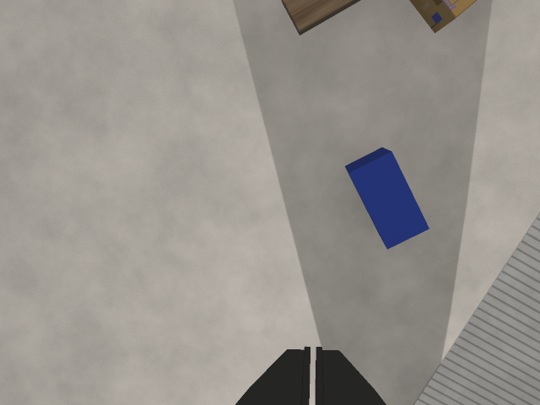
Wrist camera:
### tool tip to the spot at pixel (243,13), in tool frame
Give it in m. Return JSON. Count right and up and forward as positive.
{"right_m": -0.061, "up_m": 0.138, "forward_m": 0.343}

### Which is in closer range of the fingertips, the block near (386,197) or the spot at pixel (456,324)? Return JSON.
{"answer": "block near (386,197)"}

### How far forward along the gripper's axis does the spot at pixel (299,224) sit relative to the gripper's fingertips? Give it in m. Return JSON.
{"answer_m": 0.344}

